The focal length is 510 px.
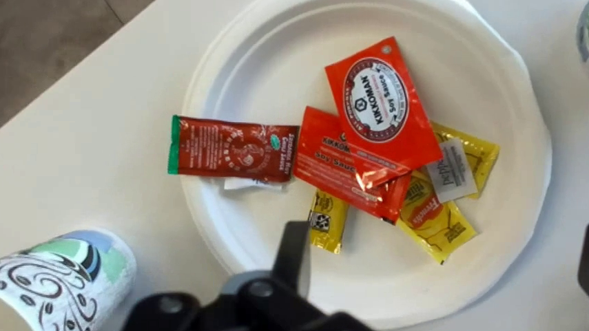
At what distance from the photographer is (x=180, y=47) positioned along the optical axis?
1.086ft

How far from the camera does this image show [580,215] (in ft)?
0.985

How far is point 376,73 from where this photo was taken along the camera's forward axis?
0.291 meters

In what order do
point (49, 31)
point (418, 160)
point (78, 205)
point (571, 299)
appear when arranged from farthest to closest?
point (49, 31), point (78, 205), point (571, 299), point (418, 160)

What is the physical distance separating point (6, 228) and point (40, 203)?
0.117ft

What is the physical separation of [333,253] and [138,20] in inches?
7.67

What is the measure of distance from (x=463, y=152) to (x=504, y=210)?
0.044m

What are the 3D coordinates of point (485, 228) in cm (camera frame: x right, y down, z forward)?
(12.1, 4.0, 30.9)

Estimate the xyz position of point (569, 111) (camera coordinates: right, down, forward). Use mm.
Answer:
(165, -32, 289)

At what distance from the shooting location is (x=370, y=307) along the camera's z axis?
0.334 m

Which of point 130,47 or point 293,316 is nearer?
point 293,316

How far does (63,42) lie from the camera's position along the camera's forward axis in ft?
4.194

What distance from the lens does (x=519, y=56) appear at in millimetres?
271

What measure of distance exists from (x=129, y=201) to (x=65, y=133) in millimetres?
62

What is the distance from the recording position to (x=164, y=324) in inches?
4.05

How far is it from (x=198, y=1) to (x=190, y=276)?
0.186 metres

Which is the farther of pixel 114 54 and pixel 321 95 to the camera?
pixel 114 54

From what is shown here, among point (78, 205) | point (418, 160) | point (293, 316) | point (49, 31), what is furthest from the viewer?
point (49, 31)

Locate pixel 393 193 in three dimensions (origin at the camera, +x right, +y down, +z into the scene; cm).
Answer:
(5.6, 1.5, 27.8)

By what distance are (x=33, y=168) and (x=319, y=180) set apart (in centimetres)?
20.5

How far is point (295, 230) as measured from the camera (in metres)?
0.147

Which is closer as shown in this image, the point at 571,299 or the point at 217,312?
the point at 217,312

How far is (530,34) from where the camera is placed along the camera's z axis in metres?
0.284
